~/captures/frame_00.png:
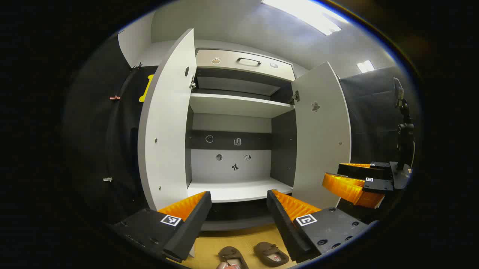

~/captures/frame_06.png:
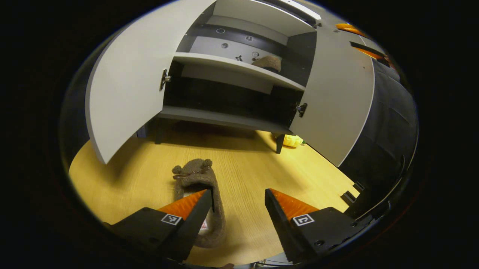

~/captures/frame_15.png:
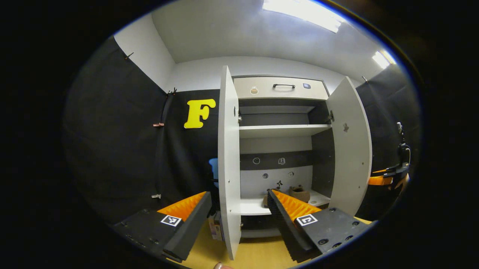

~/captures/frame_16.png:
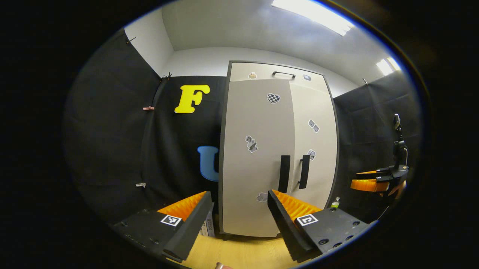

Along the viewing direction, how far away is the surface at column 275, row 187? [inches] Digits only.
14.6

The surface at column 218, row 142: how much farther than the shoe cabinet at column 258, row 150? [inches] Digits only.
18.2

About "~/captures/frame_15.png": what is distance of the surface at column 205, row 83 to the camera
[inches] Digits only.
51.7

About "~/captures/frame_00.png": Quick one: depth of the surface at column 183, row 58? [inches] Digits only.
9.2

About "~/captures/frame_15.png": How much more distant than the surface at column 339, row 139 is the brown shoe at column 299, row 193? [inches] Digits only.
2.6

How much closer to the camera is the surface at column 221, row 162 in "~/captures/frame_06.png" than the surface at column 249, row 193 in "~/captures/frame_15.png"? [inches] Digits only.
14.0

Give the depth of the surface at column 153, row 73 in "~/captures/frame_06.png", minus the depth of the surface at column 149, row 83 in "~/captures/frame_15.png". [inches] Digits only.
-21.6

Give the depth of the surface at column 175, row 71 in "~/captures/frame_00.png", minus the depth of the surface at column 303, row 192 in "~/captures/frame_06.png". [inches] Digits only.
-3.7

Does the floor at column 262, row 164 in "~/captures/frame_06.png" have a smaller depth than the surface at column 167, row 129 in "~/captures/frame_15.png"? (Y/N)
Y

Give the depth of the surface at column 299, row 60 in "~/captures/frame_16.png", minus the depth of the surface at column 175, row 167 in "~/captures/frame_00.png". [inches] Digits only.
44.6

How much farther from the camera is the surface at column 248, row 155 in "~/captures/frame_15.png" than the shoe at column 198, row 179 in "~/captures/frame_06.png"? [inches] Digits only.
22.8

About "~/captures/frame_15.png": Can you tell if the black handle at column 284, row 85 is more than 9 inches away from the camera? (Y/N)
Y

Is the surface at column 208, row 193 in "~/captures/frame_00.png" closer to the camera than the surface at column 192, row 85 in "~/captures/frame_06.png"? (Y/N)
Y

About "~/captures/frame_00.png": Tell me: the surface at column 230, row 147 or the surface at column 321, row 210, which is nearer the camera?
surface at column 321, row 210

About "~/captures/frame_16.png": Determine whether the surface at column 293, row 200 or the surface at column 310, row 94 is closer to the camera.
surface at column 293, row 200

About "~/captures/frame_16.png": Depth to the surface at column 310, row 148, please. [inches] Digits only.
16.8

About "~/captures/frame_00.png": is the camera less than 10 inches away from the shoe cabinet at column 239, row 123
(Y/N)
N

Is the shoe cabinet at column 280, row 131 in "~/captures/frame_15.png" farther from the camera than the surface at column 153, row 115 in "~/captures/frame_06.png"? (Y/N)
Y

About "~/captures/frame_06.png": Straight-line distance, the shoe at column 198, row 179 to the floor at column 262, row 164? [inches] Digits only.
10.4

